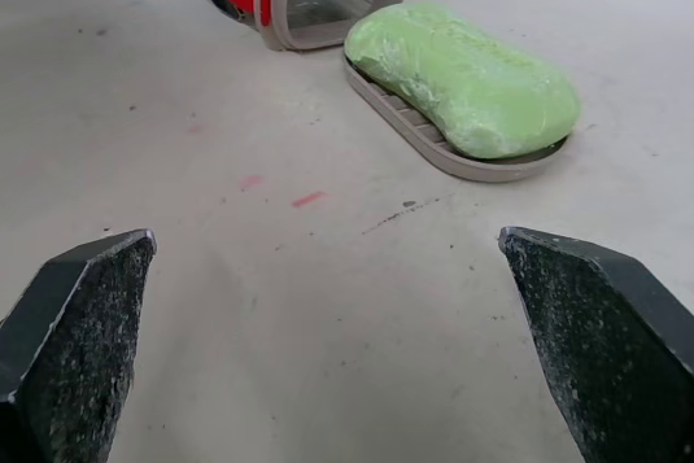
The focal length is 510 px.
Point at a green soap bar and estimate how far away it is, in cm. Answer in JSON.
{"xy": [500, 103], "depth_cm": 15.9}
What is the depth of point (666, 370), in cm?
6.0
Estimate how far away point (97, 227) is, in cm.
14.3
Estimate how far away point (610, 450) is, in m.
0.070
